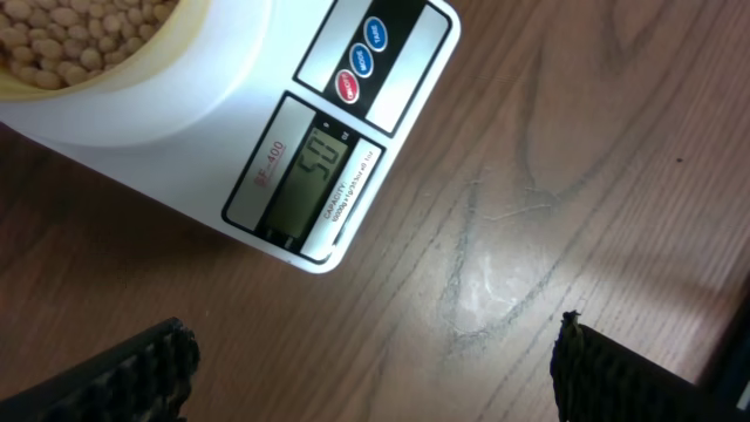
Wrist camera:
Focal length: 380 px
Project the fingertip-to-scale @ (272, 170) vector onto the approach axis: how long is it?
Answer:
9.9 cm
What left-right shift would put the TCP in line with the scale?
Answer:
left: 4.9 cm
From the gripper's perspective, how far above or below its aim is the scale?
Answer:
up: 1.0 cm
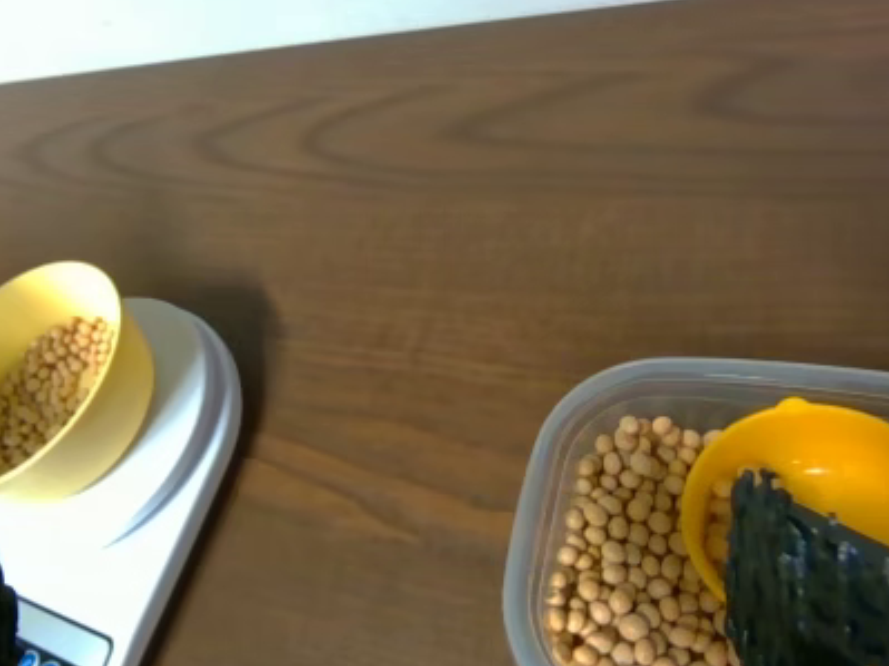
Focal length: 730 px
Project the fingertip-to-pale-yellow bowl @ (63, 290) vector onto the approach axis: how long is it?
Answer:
26.5 cm
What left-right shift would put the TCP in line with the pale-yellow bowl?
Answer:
left: 14.2 cm
